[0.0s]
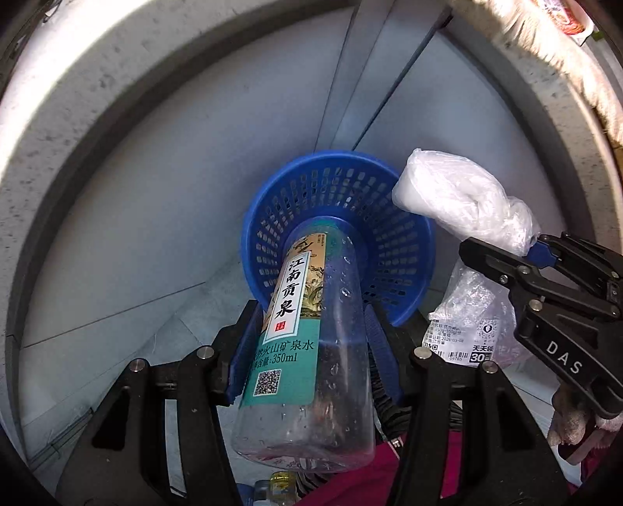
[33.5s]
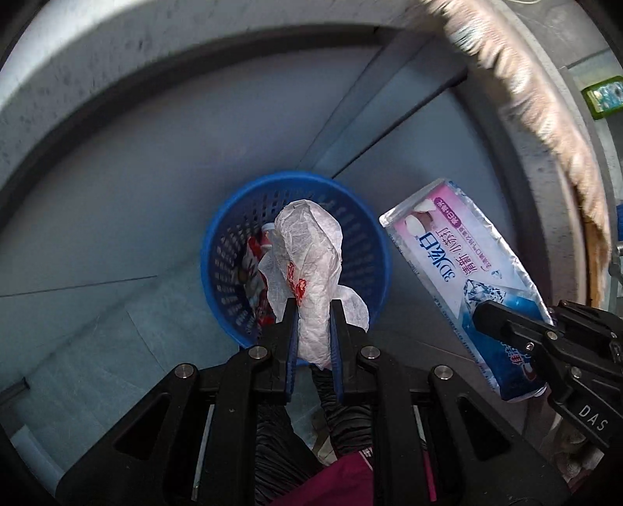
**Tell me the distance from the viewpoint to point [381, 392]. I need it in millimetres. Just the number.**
57

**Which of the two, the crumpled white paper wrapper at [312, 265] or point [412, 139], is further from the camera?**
point [412, 139]

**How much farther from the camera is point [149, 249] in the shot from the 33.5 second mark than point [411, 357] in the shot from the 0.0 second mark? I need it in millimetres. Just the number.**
267

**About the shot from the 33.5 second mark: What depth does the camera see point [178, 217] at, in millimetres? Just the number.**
293

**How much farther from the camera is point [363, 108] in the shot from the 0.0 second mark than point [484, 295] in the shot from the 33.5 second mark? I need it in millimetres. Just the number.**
185

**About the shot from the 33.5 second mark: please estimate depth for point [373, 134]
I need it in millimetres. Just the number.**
275

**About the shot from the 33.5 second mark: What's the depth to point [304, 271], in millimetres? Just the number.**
111

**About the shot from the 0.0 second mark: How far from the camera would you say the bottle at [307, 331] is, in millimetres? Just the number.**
87

